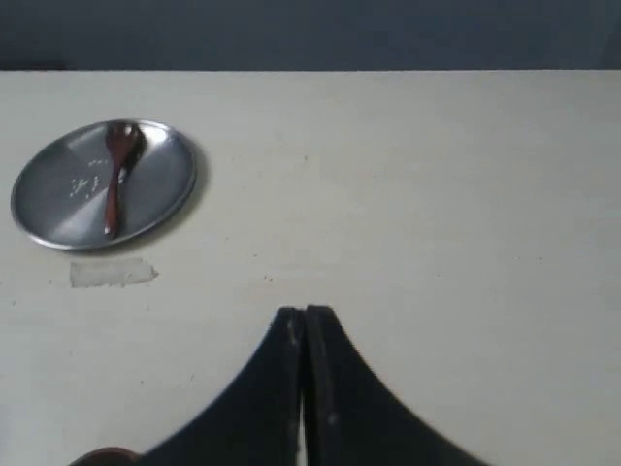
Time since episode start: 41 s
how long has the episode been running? It's been running for 41 s.
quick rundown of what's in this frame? A reddish-brown spoon-like utensil lies on a round metal plate at upper left, with a dark gripper at the bottom centre and part of a dark rounded object at the bottom left edge.
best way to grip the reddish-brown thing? pinch it across the thin handle
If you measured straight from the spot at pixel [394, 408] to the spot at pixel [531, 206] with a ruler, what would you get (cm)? 48.3 cm
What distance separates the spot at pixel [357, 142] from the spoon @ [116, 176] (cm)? 28.3 cm
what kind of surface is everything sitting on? It's a plain off-white tabletop with a few small marks on it.
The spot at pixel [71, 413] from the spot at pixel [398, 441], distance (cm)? 40.7 cm
